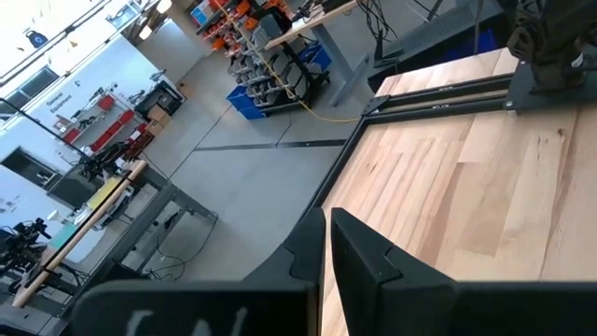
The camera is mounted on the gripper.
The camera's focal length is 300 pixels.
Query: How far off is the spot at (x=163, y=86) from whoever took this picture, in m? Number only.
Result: 5.635
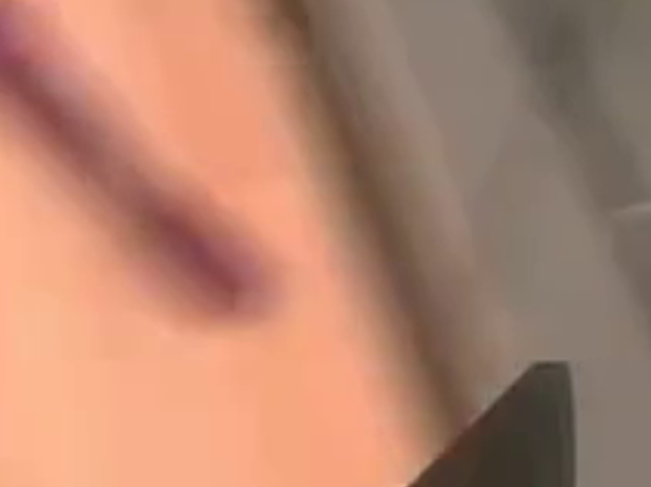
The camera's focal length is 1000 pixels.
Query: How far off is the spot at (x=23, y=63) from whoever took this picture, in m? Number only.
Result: 0.431
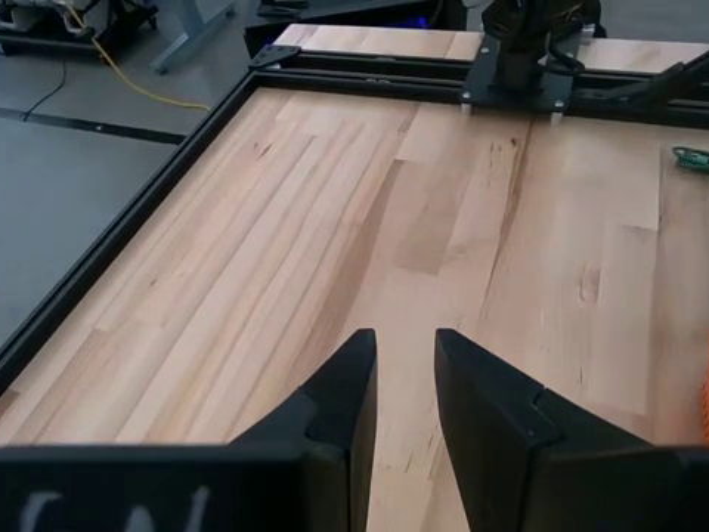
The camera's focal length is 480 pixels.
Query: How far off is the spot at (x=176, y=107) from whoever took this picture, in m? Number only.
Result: 2.435
